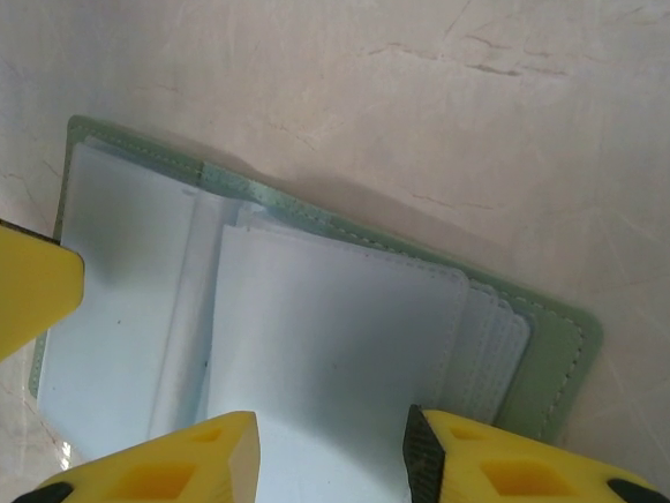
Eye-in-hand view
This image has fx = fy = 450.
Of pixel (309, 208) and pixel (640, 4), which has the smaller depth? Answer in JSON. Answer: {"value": "pixel (640, 4)"}
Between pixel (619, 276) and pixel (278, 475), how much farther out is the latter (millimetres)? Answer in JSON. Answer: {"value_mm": 31}
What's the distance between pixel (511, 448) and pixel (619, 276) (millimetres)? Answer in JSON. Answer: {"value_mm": 36}
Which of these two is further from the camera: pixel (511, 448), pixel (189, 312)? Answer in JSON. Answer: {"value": "pixel (189, 312)"}
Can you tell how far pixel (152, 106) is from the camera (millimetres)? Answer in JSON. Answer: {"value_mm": 134}
